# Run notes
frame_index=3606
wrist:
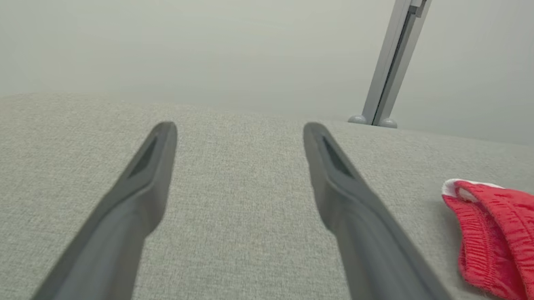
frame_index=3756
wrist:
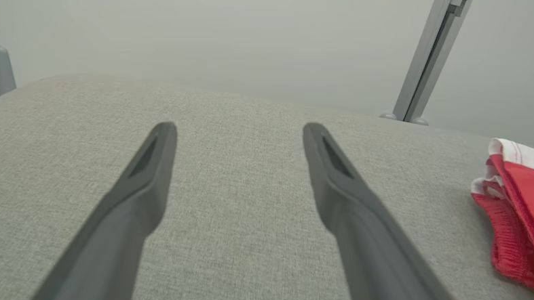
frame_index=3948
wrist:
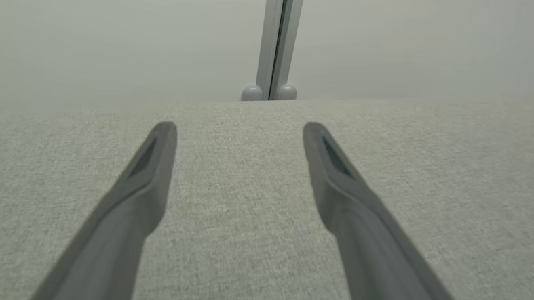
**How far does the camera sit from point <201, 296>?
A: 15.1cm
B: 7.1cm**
A

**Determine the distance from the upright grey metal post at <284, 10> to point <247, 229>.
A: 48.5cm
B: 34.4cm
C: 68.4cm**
A

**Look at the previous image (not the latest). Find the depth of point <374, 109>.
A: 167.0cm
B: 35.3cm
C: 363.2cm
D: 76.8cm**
D

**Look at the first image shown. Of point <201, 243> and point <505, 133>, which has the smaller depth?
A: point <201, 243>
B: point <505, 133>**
A

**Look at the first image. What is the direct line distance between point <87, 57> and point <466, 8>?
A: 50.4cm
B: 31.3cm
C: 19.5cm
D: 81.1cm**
D

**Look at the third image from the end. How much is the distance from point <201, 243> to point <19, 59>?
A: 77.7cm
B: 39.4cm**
A

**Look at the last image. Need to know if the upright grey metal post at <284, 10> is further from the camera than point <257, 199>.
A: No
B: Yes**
B

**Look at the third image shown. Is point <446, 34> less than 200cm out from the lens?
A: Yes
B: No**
A

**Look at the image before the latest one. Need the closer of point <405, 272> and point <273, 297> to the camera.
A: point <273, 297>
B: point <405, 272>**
B

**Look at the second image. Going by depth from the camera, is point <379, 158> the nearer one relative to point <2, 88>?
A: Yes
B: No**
A

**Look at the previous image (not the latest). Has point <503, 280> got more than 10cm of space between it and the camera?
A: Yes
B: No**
A

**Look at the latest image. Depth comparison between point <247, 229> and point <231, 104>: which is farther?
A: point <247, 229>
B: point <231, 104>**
B

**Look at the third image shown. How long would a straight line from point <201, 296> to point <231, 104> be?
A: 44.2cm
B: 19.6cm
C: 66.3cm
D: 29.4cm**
B

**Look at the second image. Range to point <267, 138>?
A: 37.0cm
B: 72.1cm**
A

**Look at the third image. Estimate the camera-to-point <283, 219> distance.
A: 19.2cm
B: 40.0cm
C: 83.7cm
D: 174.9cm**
A

